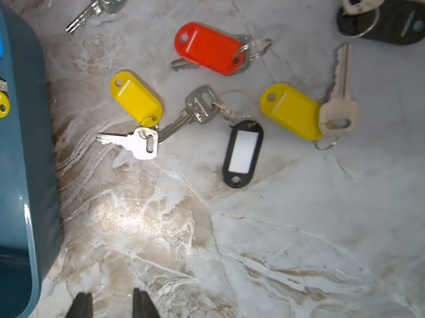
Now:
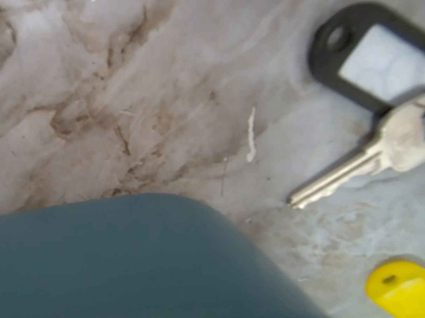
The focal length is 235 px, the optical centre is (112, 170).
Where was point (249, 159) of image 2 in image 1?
[49, 6]
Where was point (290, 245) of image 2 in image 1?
[72, 58]
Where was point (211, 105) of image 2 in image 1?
out of view
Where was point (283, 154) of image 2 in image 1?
[63, 4]
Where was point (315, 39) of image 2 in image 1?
out of view
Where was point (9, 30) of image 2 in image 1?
out of view
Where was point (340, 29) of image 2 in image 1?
out of view
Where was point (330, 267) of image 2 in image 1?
[92, 74]
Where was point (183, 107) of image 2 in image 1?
out of view
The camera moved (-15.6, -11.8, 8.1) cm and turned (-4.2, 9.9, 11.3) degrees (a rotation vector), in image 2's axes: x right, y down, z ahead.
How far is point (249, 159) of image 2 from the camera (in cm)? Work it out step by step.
In image 1: (49, 6)
Lens distortion: small, but non-square pixels can throw off triangulation
Depth by eye ~ 8.6 cm
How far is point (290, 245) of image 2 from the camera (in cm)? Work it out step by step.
In image 1: (72, 58)
Lens distortion: small, but non-square pixels can throw off triangulation
Depth by eye ~ 9.7 cm
